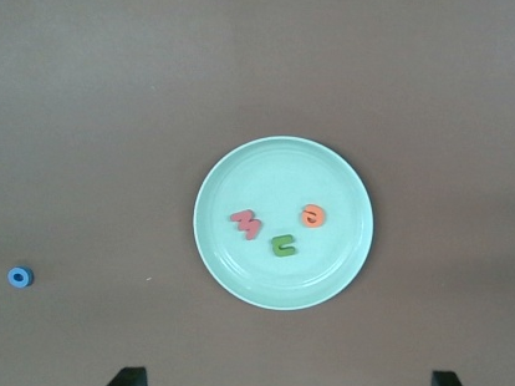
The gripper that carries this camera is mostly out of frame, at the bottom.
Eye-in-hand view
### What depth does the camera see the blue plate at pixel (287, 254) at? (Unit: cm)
56.0

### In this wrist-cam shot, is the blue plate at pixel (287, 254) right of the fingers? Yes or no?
No

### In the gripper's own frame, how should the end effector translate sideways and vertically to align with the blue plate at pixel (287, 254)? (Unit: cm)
left 2.9, down 4.2

